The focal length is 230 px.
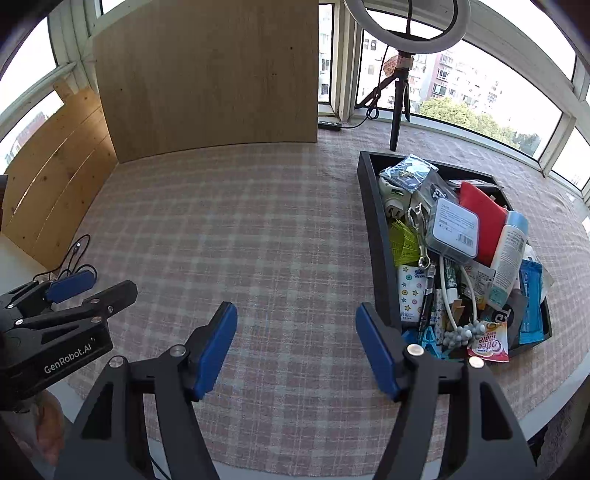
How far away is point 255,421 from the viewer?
0.656 ft

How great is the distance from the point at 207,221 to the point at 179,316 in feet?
0.526

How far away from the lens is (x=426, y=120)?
53.6 centimetres

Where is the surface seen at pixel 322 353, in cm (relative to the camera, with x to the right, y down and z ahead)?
(3.1, 12.9, 24.6)

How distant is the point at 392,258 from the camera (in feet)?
0.818

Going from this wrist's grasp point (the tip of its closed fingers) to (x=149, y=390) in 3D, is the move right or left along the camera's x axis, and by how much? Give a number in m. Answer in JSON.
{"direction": "left", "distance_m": 0.055}

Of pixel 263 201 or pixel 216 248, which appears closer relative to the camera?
pixel 216 248

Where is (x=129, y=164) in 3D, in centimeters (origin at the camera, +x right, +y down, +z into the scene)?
(-46.3, -22.3, 47.7)

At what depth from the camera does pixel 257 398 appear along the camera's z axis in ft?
0.710

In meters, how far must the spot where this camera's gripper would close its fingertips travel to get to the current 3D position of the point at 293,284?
0.166

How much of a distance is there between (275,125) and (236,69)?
15.2 cm

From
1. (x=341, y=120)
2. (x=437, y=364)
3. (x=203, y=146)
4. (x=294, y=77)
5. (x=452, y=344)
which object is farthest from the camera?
(x=341, y=120)

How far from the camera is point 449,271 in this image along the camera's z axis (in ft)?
0.736

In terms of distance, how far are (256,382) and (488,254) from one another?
0.349 m

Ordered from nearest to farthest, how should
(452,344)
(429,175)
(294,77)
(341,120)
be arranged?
(452,344) < (429,175) < (294,77) < (341,120)

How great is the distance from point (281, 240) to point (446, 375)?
0.289 m

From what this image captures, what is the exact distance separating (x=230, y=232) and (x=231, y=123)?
263 mm

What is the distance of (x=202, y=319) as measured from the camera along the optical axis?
269mm

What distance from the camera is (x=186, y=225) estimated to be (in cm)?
35.1

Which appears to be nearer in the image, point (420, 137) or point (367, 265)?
point (367, 265)

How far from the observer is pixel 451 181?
0.332m

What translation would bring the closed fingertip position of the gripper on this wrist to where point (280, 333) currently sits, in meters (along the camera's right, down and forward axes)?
(-0.019, 0.071, 0.131)

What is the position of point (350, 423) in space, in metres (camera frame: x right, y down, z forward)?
(0.064, 0.207, 0.196)

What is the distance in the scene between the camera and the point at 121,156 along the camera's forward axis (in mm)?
468

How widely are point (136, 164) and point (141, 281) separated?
0.369 m

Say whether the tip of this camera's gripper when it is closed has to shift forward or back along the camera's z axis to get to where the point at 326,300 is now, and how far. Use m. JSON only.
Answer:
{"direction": "forward", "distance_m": 0.153}

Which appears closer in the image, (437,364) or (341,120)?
(437,364)
